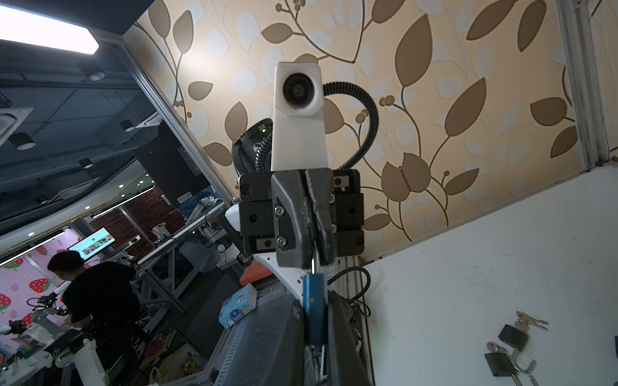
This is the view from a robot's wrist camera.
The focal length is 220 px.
Input: How far into the scene is the spot at (300,343), counting from the camera? Answer in a sentence.
Output: It's about 2.8 inches away.
Input: Which of the spot at (404,161) and the spot at (509,279) is the camera farther from? Answer in a sentence.
Output: That would be the spot at (404,161).
Input: please estimate depth for the spot at (427,239)
Tell me briefly.
Output: 27.0 inches, roughly.
Input: am i right that the spot at (549,36) is further from camera than the spot at (268,250)
Return a boolean.
Output: True
Input: How far do you reckon the spot at (545,136) is from the spot at (300,343)? Tell me briefly.
Output: About 34.5 inches.
Input: how far apart the spot at (427,239) and the spot at (509,279)
Tell me briefly.
Output: 9.1 inches or so.
Input: what is distance of the spot at (545,136) to the camera
Answer in a sentence.
Output: The camera is 24.3 inches from the spot at (545,136).
